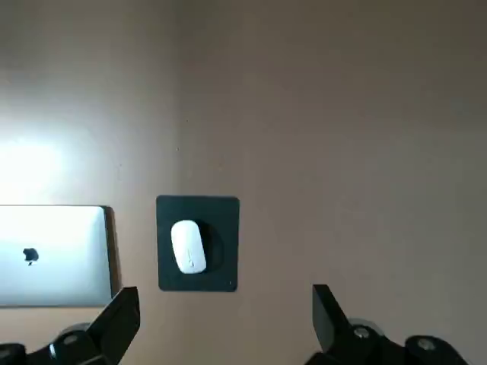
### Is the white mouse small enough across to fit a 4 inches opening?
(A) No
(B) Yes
B

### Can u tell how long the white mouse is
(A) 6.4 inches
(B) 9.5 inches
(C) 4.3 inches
C

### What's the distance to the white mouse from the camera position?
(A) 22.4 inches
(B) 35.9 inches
A

